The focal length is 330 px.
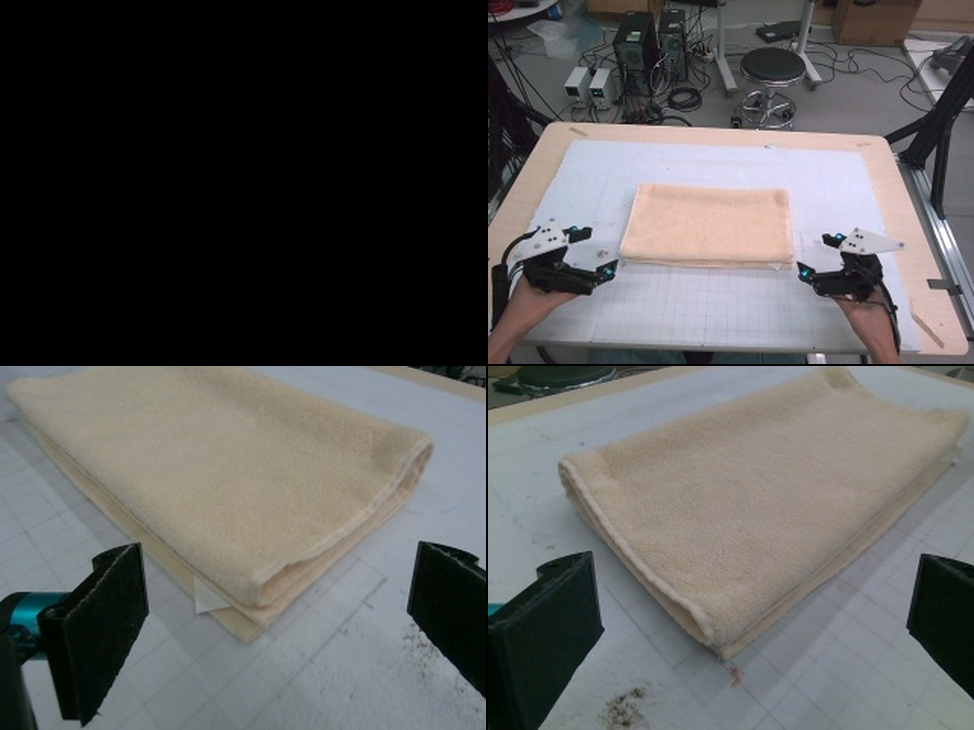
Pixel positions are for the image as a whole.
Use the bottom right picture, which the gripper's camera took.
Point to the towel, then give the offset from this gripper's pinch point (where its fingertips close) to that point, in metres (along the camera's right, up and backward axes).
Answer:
(754, 510), offset (0.010, 0.033, -0.116)

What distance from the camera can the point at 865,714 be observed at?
163 millimetres

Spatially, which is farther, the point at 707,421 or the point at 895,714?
the point at 707,421

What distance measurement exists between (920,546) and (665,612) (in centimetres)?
19.3

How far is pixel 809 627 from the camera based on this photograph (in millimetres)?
194

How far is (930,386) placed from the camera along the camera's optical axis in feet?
1.63

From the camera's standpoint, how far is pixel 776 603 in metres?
0.18

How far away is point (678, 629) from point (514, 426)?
1.006 feet

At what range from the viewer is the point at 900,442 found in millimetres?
307

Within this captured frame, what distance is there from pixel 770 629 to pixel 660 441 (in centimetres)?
16.8

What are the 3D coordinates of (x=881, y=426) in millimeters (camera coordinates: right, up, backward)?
(152, 123, -335)

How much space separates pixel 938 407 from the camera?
17.28 inches

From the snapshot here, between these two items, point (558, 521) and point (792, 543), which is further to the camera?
point (558, 521)

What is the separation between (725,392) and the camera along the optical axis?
43.4 cm

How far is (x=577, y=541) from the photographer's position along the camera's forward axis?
0.23 m

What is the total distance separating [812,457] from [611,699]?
0.773 feet

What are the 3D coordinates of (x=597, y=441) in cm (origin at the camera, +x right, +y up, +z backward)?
(-13.5, 10.8, -32.8)
